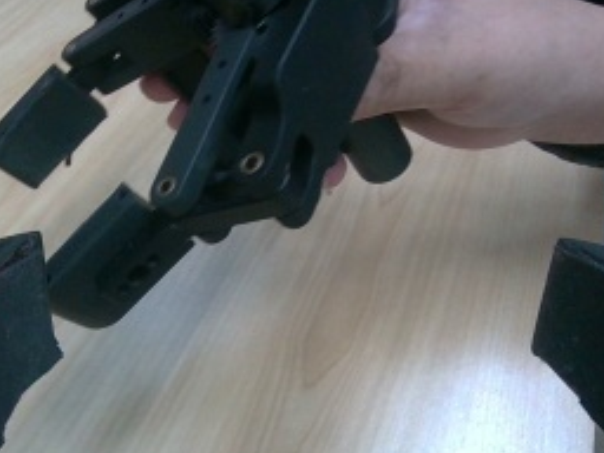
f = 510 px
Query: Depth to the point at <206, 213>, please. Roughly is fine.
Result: 12 cm
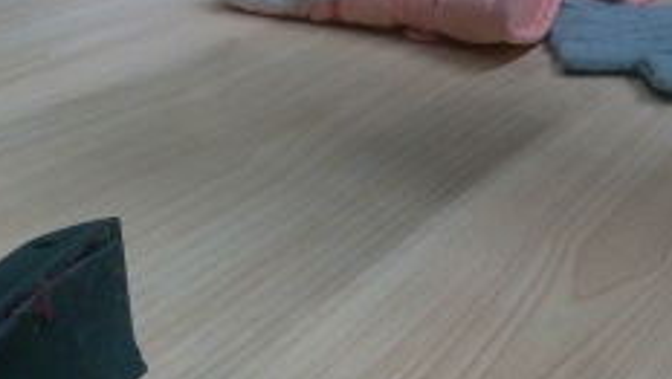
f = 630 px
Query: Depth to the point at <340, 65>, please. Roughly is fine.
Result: 31 cm
